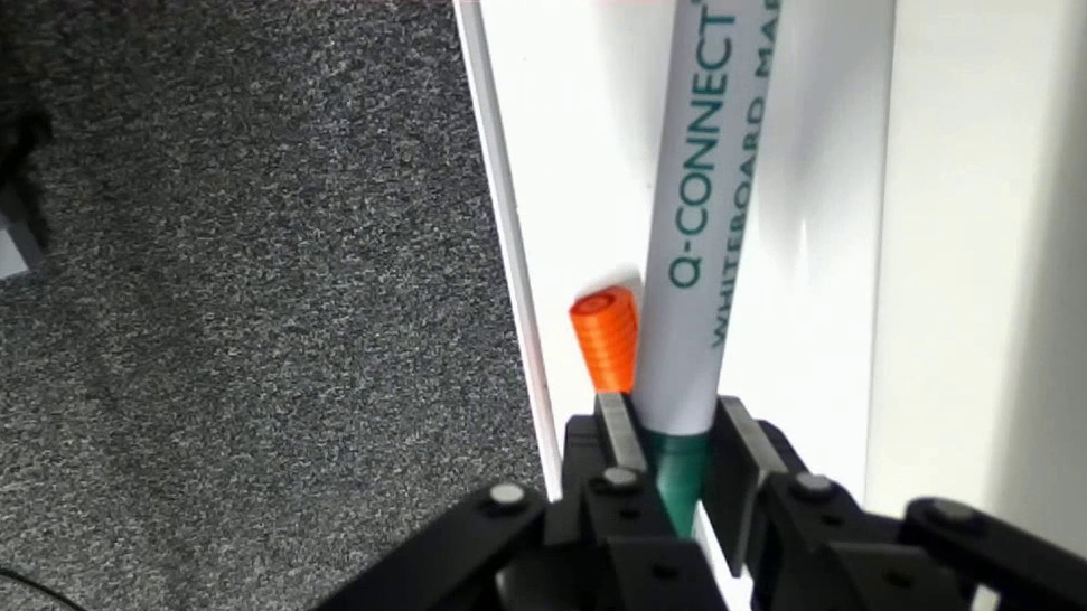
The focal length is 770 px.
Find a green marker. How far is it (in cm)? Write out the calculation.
Location: (697, 236)
Opposite edges: (647, 257), (736, 269)
Size in the image = √((736 - 647)² + (269 - 257)²) = 90 px
Physical size ≈ 1.7 cm
Distance = focal length · physical size / size in the image = 770 · 1.7 / 90 = 14.5 cm
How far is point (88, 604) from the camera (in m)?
1.042
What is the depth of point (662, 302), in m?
0.152
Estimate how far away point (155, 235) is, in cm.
83.4
